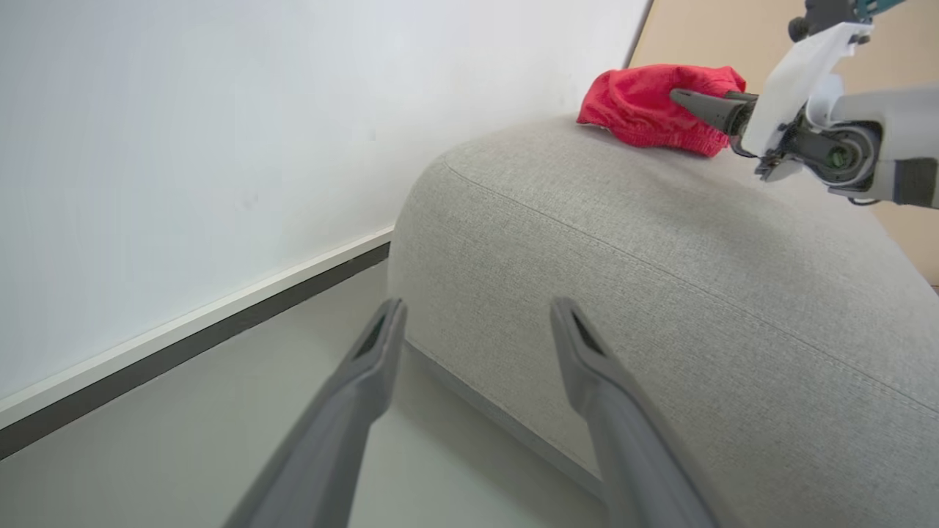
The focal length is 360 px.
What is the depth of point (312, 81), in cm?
45.0
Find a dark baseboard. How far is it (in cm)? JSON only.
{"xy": [188, 348], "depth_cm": 47.9}
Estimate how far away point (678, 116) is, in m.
0.38
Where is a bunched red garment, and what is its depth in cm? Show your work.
Position in the image: (645, 106)
Opposite edges: (655, 146), (667, 64)
Span in pixels = sqrt((667 - 655)^2 + (146 - 64)^2) = 83 px
True span: about 8.2 cm
Depth = focal length * true span / span in pixels = 360 * 8.2 / 83 = 35.6 cm
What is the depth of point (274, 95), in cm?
42.0
